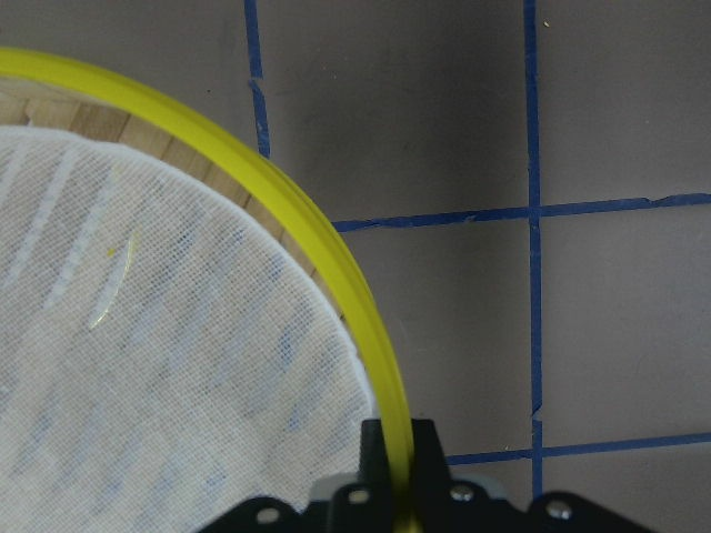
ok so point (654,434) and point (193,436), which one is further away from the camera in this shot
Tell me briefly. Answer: Probably point (654,434).
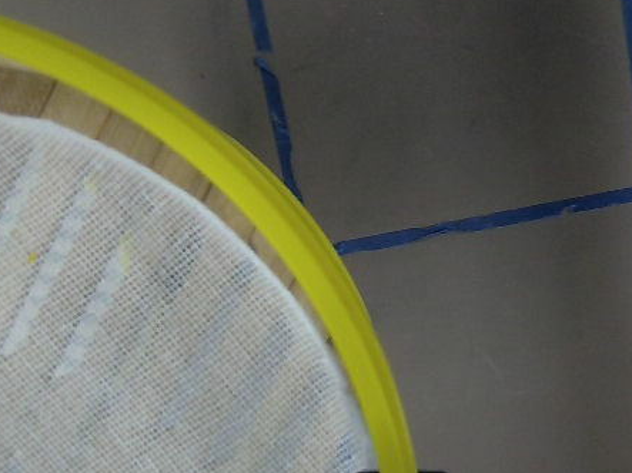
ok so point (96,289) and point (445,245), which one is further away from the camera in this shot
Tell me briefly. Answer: Probably point (445,245).
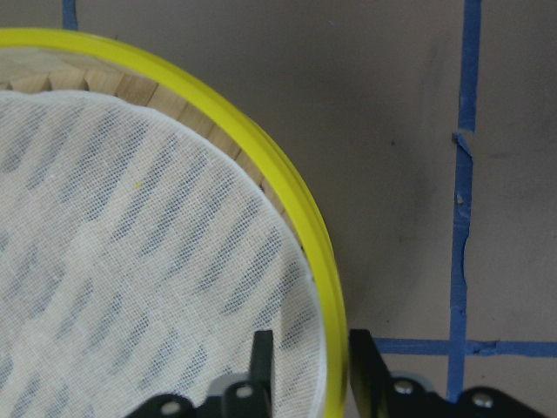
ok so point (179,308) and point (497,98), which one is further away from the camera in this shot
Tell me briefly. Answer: Probably point (497,98).
